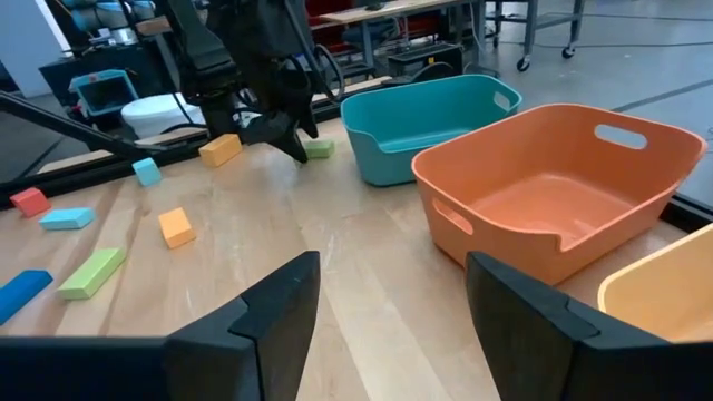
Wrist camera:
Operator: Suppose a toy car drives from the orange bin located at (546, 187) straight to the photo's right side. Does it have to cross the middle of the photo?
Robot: no
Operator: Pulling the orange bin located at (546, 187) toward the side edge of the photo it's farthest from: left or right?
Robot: left
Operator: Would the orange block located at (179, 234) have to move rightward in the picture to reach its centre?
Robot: yes
